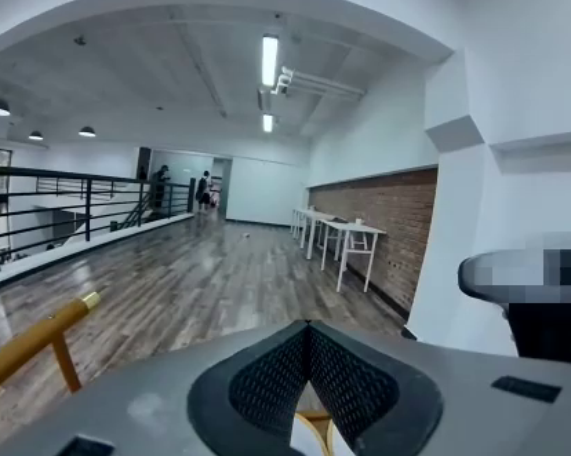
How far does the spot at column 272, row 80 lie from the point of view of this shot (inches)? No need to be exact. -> 111 in
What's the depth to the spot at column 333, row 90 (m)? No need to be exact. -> 2.78 m
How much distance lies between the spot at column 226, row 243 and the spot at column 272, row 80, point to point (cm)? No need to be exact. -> 287 cm
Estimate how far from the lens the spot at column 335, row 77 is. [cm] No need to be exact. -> 285 cm
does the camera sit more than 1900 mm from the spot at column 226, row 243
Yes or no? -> Yes
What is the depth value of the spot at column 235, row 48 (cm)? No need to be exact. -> 263 cm
